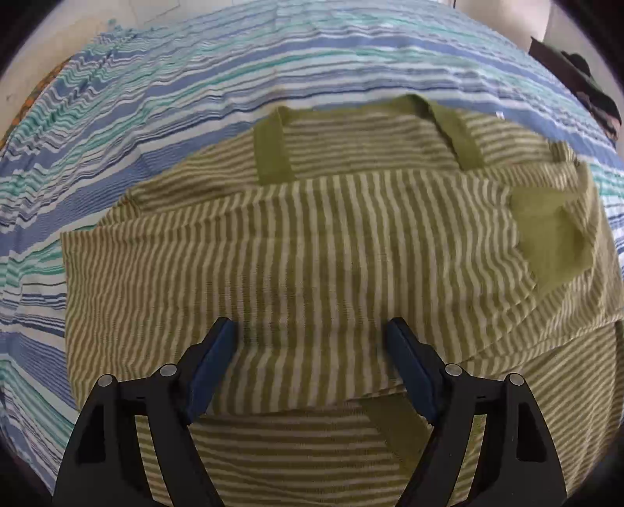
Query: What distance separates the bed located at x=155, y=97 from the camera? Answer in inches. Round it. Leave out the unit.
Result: 10
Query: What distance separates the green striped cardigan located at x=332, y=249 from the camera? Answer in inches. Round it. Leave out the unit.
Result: 5
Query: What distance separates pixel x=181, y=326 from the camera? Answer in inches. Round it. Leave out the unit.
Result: 5
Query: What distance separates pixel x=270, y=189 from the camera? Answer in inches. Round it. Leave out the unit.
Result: 6
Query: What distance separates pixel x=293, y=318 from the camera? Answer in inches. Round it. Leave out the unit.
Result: 4
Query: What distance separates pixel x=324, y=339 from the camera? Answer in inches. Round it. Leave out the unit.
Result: 4
